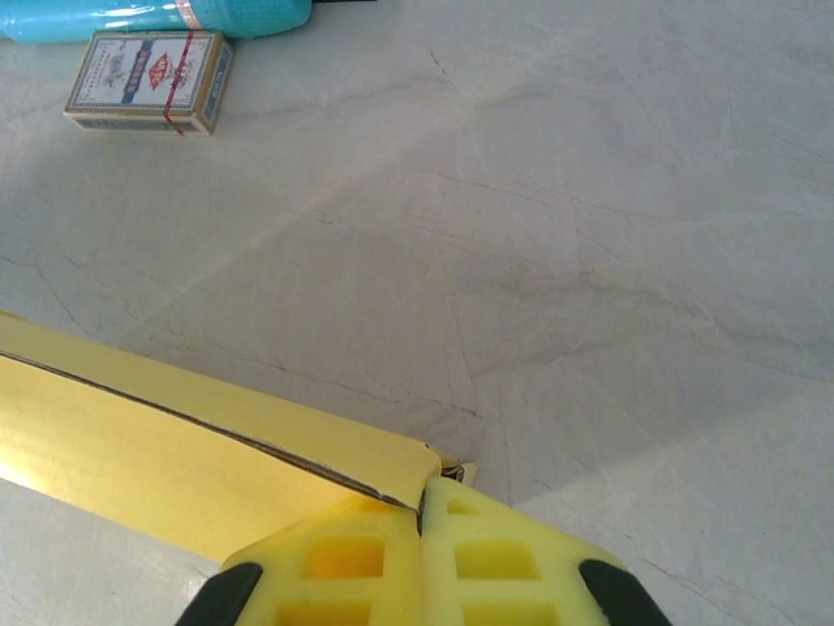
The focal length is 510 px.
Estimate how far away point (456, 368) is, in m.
0.24
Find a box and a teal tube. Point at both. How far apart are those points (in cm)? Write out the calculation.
Box: pixel (143, 81), depth ≈ 29.7 cm
Teal tube: pixel (28, 20), depth ≈ 31.9 cm
Difference across the image ≈ 9.7 cm
Depth difference = 31.9 − 29.7 = 2.2 cm
Straight-line distance = √(difference across the image² + depth difference²) = √(9.7² + 2.2²) = 9.9 cm
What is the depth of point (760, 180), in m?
0.24
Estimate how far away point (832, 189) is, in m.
0.24
